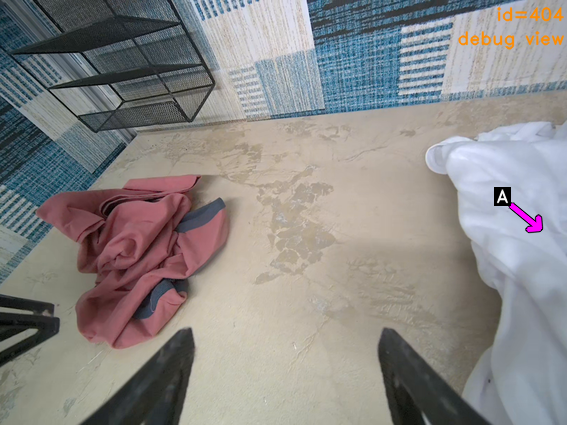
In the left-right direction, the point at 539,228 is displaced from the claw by 18.6 cm right.
